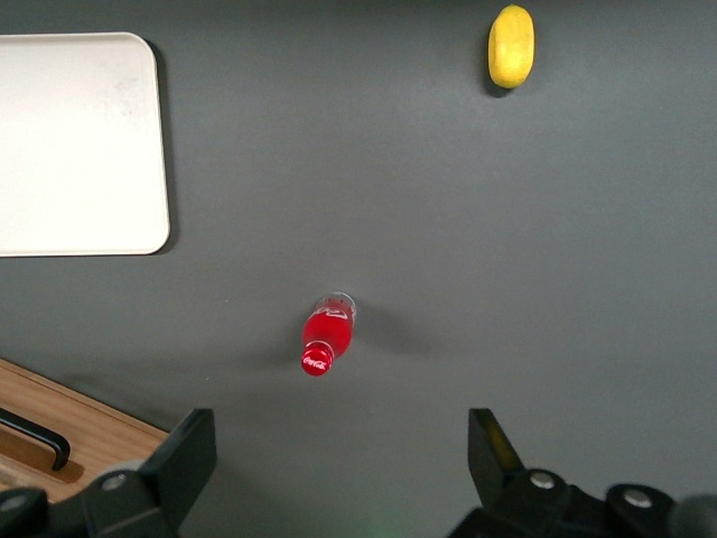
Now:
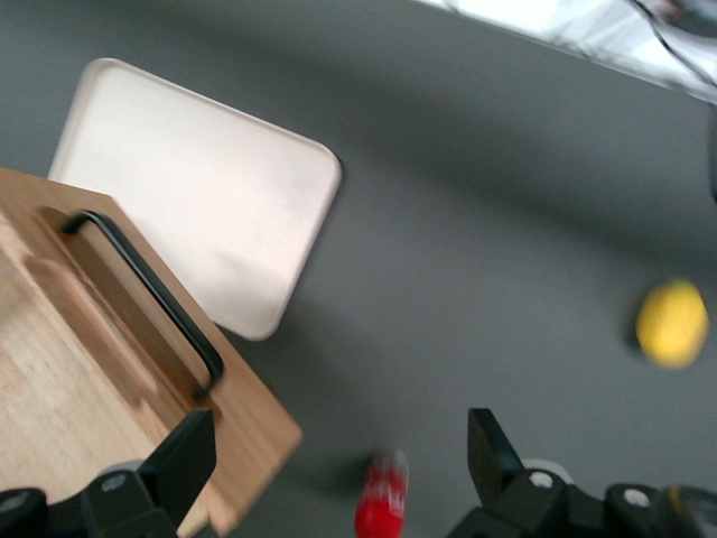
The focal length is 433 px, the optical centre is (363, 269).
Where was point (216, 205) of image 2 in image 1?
[56, 143]
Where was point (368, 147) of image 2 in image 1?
[169, 14]
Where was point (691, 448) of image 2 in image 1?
[582, 158]
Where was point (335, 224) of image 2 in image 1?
[177, 106]
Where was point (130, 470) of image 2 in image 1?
on the gripper
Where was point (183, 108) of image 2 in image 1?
out of view
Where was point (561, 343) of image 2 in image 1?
[432, 117]
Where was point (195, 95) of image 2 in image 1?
out of view
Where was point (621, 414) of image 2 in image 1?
[512, 156]
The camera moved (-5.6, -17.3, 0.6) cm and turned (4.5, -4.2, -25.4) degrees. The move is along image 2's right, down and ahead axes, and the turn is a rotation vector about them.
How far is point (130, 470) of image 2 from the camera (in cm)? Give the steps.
In image 1: it moves with the camera, so can't triangulate
Depth by eye ~ 10.6 cm
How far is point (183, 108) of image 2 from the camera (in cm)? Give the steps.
In image 1: out of view, so can't triangulate
Depth by eye ~ 56.8 cm
